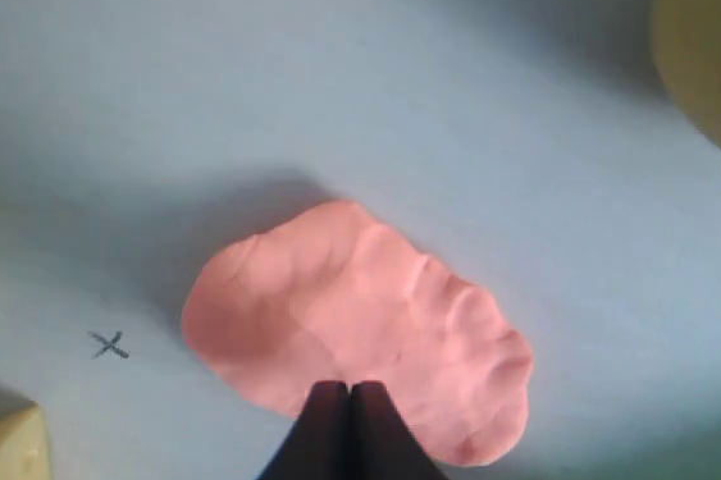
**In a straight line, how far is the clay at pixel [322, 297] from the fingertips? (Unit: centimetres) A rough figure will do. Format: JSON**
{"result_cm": 3}

